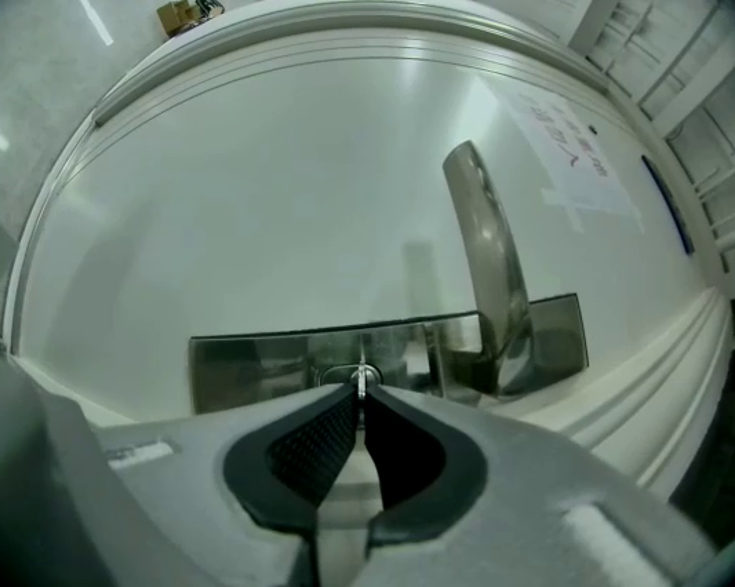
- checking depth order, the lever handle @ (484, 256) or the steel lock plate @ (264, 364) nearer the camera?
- The lever handle
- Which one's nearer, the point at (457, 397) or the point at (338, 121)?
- The point at (457, 397)
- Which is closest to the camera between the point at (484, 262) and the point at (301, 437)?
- The point at (301, 437)
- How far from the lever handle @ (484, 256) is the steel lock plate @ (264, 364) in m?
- 0.140 m
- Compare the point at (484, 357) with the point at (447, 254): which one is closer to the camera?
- The point at (484, 357)
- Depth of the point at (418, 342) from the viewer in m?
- 0.128 m
